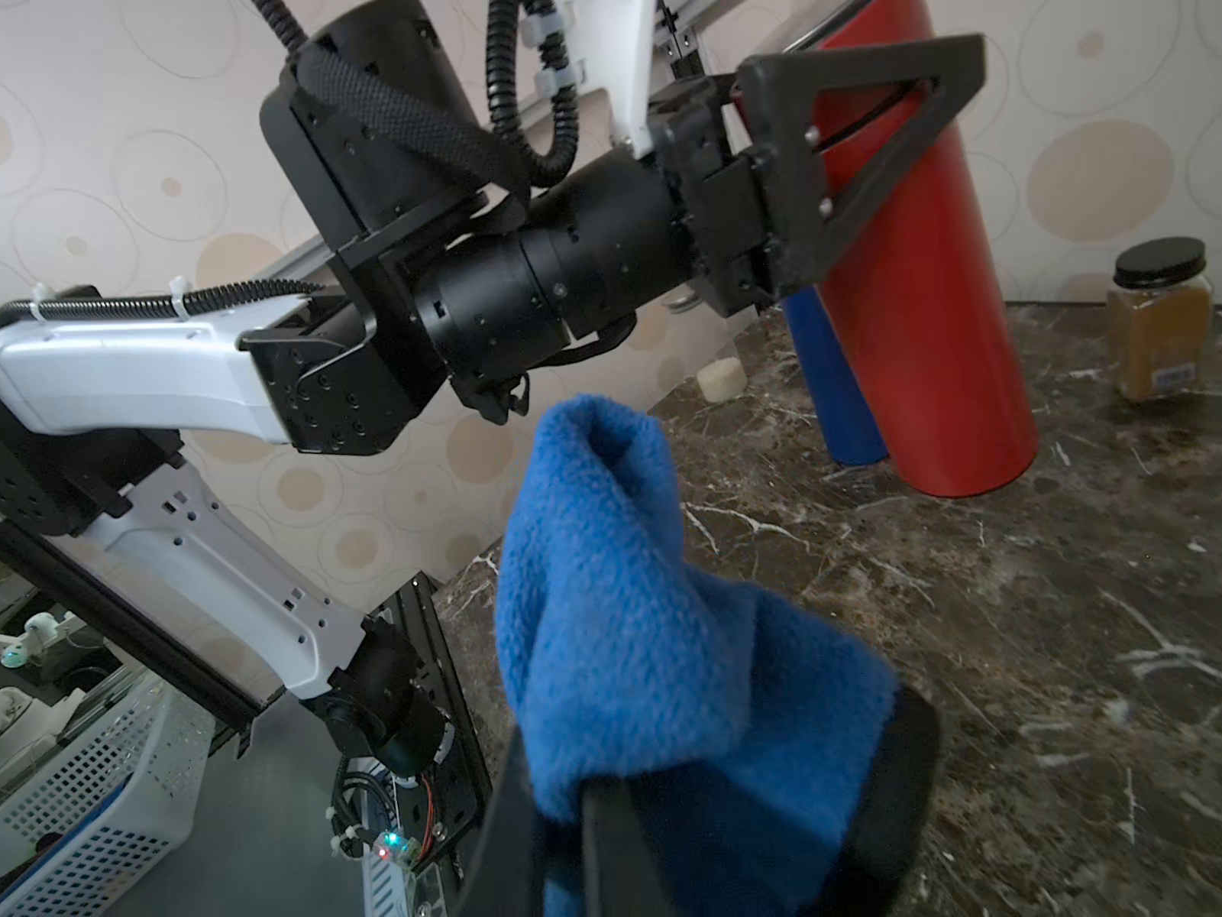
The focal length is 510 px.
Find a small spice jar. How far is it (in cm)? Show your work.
Pixel: (1160, 294)
Edges: (1159, 239), (1161, 397)
Size in pixels = √((1161 − 1159)² + (397 − 239)²) = 158 px
Actual size ≈ 11.0 cm
Distance = focal length × actual size / size in pixels = 510 × 11.0 / 158 = 35.5 cm
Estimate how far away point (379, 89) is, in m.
0.159
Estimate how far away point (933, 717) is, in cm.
8.4
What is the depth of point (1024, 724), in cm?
29.7
